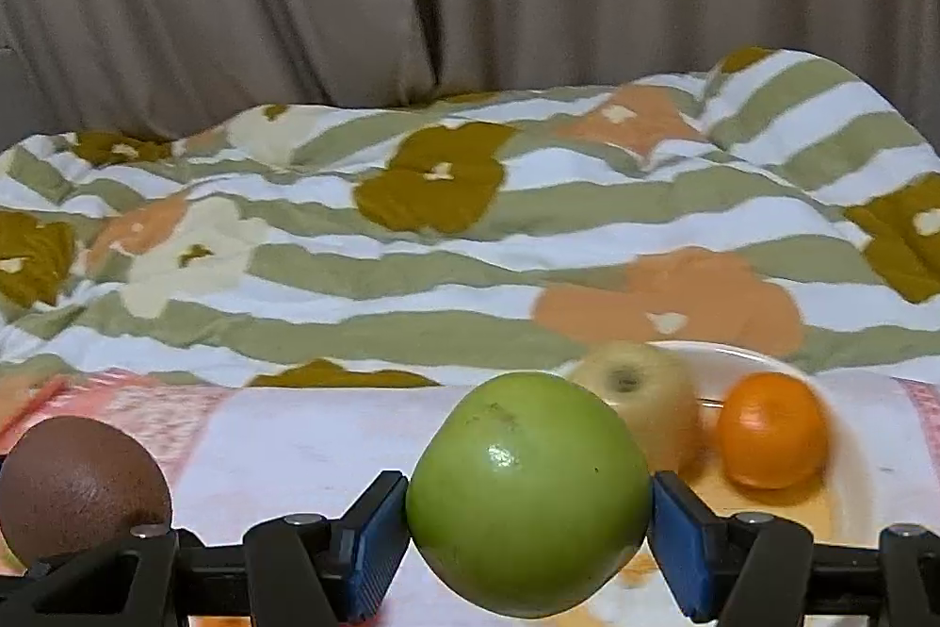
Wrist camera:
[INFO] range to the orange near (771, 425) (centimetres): 31
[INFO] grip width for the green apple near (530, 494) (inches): 2
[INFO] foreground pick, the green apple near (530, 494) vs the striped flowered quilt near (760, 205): green apple
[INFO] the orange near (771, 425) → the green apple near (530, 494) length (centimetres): 23
